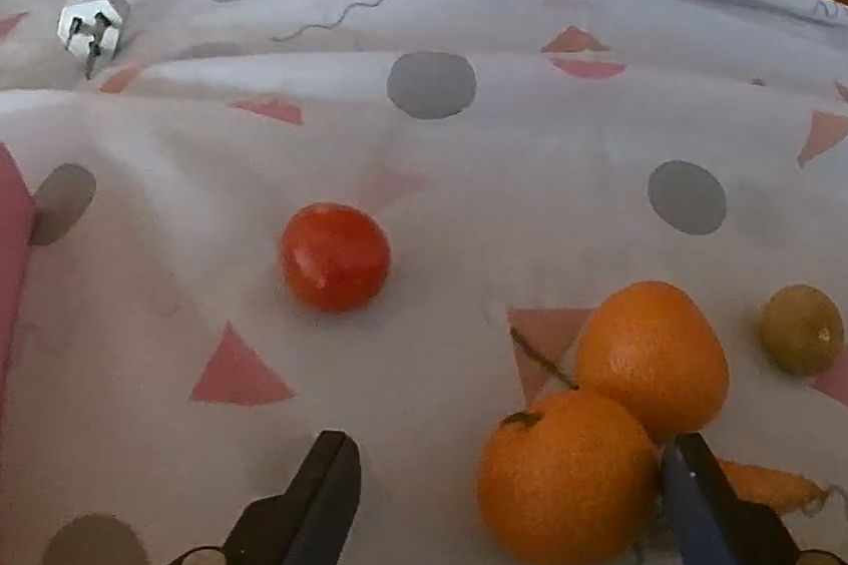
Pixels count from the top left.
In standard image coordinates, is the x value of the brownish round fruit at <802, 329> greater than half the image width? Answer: Yes.
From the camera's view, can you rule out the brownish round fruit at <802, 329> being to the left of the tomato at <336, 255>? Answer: Yes.
